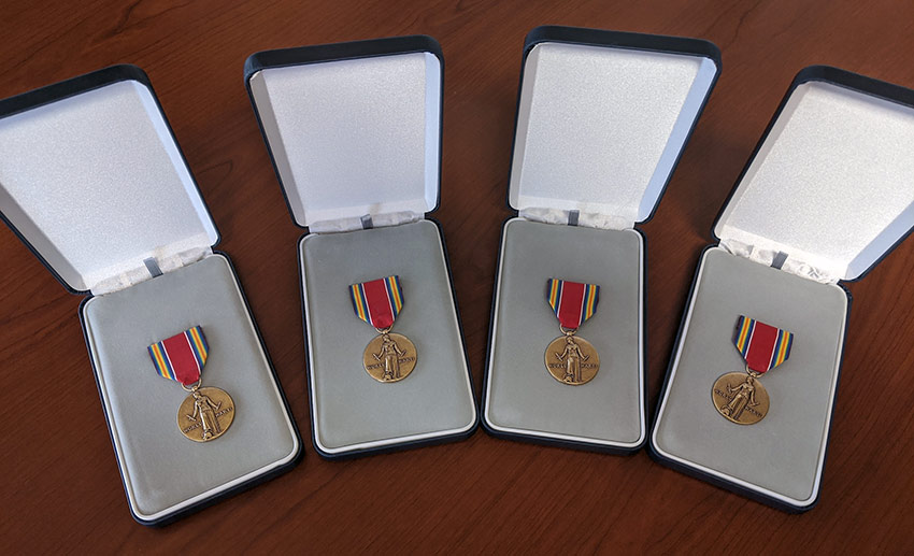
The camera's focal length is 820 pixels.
> how long the medal at (187, 374) is? A rough figure will do.
Approx. 7 cm
> What depth does the camera see the medal at (187, 374) at? A rough figure will do.
Approx. 49 cm
> How wide do my fingers need to spread to hold the box lid at (605, 119)? A rough figure will do.
Approx. 12 cm
> Grasp planning: width of the gray velvet insert at (161, 397)? A rough figure will do.
Approx. 10 cm
> Please work out how wide the round medal disc at (205, 414) is. A rough figure will do.
Approx. 4 cm
> Depth estimate for the box lid at (605, 119), please. A rough figure will do.
Approx. 50 cm
> will need to grip the medal ribbon at (181, 356), how wide is it
A rough figure will do.
Approx. 3 cm
